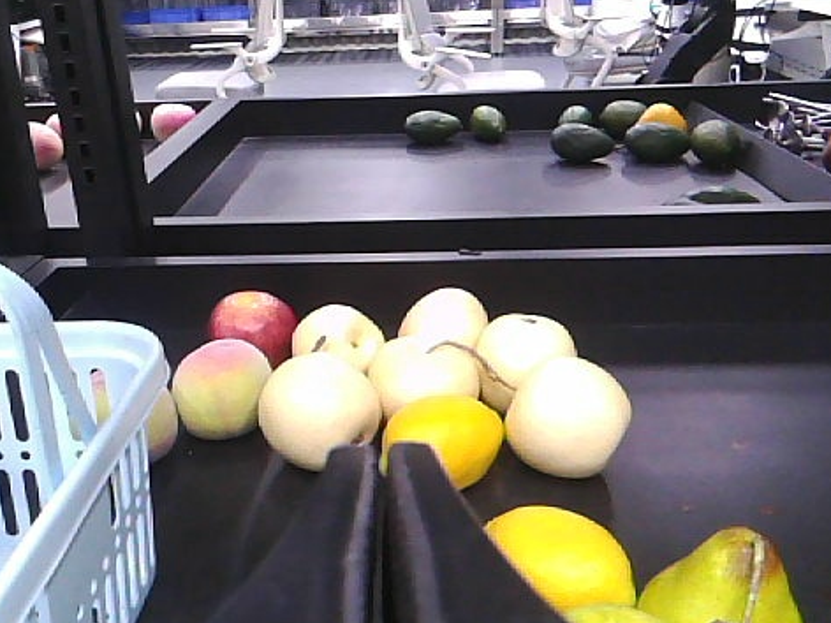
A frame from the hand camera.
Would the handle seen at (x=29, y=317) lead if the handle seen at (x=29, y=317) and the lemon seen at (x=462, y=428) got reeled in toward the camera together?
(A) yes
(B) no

A

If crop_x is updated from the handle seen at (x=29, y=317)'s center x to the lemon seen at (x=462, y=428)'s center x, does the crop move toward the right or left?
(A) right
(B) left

A

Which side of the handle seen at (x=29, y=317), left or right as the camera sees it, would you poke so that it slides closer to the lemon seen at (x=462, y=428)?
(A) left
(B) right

A

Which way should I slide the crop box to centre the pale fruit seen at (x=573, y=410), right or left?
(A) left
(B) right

B

